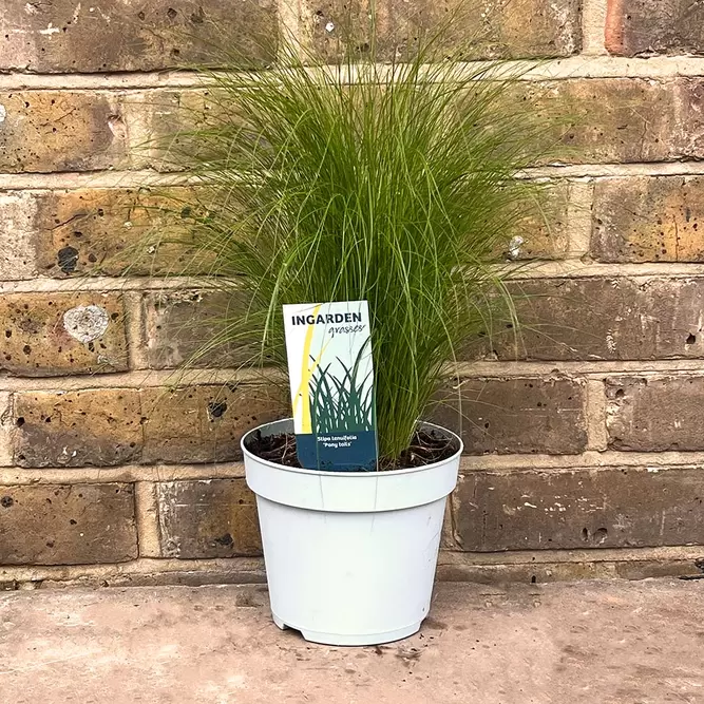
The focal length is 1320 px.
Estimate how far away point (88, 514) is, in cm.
106.8
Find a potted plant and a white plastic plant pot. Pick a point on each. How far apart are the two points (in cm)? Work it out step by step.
Potted plant: pixel (386, 247), depth ≈ 90.2 cm
White plastic plant pot: pixel (349, 545), depth ≈ 93.3 cm
Gap in the image plane ≈ 21.0 cm
Depth gap = 93.3 − 90.2 = 3.1 cm
Total distance = √(gap in the image plane² + depth gap²) = √(21.0² + 3.1²) = 21.2 cm
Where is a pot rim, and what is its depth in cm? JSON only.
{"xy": [349, 473], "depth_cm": 91.1}
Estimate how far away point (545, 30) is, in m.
1.02
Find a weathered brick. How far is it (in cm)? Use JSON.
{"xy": [138, 423], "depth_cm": 105.7}
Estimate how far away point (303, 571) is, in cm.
95.0
